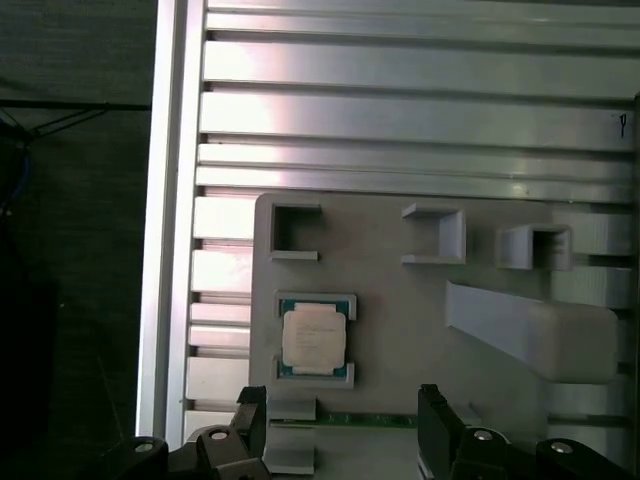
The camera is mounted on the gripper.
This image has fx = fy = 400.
Estimate, in the real 3D scene, the distance from the spot at 97,187 to the spot at 129,180.
9.8 centimeters.
Camera distance of the spot at 110,149?
116.2 centimeters.
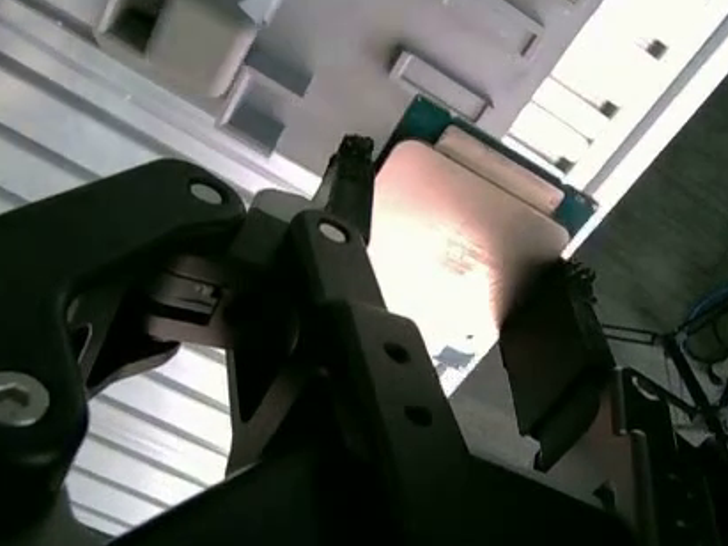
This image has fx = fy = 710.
Estimate, in the real 3D scene, the distance from the spot at 697,124 to the spot at 220,323.
131.8 centimeters.
Camera distance of the spot at 2,112?
41.5 centimeters.
